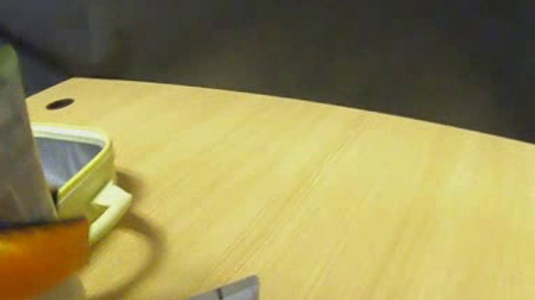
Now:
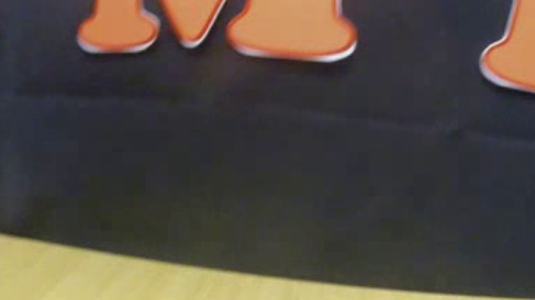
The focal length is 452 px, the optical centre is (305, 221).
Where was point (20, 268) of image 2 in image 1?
[97, 99]
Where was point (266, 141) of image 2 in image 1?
out of view
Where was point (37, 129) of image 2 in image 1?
out of view
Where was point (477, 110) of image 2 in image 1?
out of view
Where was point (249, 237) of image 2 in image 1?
[319, 60]
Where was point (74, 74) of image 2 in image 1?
out of view
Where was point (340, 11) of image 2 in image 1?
out of view
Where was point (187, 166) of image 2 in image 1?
out of view
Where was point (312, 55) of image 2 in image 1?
out of view
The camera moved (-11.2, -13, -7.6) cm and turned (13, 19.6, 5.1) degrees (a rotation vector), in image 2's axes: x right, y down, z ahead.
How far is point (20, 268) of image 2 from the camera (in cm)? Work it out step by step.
Match in image 1: (97, 99)
Lens distortion: too large to triangulate
Depth by eye ≈ 63.9 cm
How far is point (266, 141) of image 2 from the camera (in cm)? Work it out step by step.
Match in image 1: out of view, so can't triangulate
Depth by eye ≈ 55.7 cm
